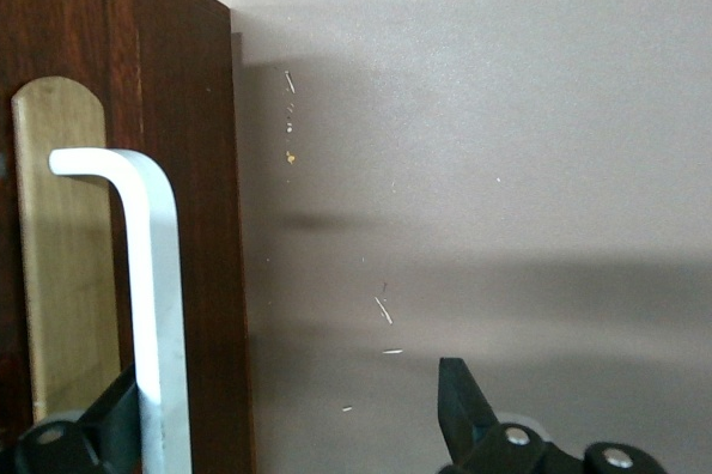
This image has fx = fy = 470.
Q1. How much distance separates the camera from the pale wood plate located at column 67, row 259? [cm] Number only.
A1. 13.9

Q2. What's the left-right separation from the fingertips to the pale wood plate located at column 67, row 259? [cm]
A2. 7.0 left

Q3. The white U-shaped bar handle located at column 151, row 307 is the target. How far do I shift sideways and vertically to align? [cm]
A3. 3.7 left, then 3.6 up

